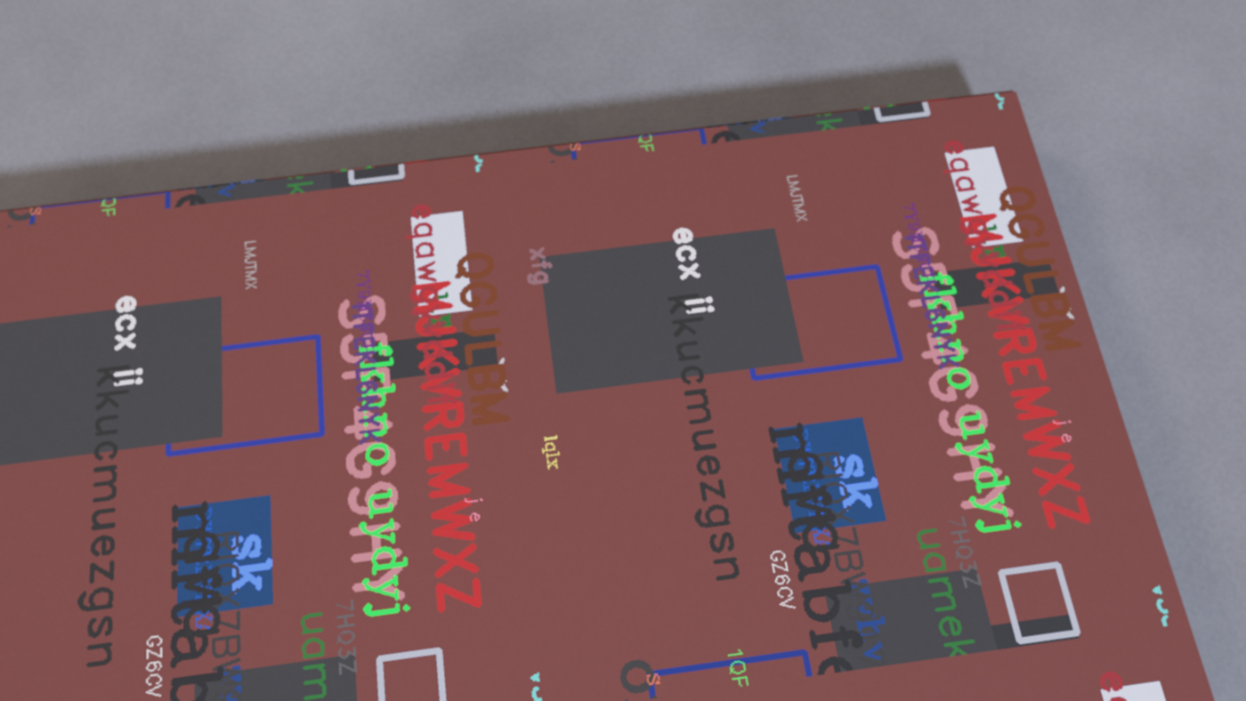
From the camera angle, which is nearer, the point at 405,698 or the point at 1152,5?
the point at 405,698

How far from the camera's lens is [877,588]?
0.177 m

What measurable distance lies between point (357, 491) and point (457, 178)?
0.053 metres

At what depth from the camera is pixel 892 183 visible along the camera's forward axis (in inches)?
8.04

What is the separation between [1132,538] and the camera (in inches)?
7.07

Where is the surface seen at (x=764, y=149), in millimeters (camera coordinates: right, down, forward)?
(22, -32, 207)

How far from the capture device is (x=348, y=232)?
201 millimetres

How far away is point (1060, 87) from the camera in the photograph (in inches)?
9.03

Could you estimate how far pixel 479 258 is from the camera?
0.199m

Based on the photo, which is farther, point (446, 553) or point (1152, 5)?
point (1152, 5)

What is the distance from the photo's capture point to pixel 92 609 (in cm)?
17.6

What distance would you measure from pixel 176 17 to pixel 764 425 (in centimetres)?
13.3

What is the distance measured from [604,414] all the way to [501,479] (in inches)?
0.69

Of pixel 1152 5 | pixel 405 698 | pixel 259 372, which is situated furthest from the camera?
pixel 1152 5

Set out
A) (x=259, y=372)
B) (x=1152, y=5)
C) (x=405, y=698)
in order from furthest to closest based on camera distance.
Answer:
(x=1152, y=5), (x=259, y=372), (x=405, y=698)

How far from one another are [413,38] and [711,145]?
0.207ft

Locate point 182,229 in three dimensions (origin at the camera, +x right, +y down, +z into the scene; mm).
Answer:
(-68, -19, 201)

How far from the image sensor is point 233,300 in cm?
19.6

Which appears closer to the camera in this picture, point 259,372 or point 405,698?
point 405,698

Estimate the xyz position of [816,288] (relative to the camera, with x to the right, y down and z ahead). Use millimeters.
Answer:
(29, -9, 196)

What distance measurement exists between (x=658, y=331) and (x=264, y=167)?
78mm

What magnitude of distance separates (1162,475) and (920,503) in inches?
1.73

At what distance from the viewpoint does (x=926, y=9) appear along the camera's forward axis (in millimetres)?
237
